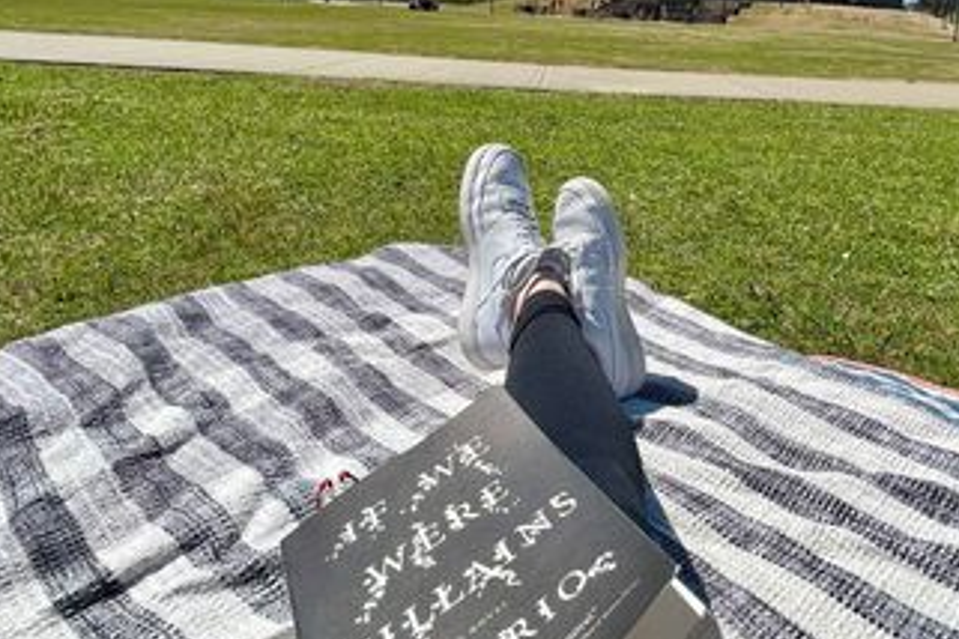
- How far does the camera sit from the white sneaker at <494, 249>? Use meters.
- Approximately 0.956 m.
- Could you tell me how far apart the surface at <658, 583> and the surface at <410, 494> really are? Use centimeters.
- That's roughly 11.8 cm.
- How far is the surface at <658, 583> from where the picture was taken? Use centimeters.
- That's 36.6 cm.
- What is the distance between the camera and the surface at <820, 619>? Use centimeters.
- 58.3 cm, roughly.
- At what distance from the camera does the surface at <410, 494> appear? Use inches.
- 16.9 in from the camera.
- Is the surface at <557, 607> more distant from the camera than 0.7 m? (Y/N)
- N
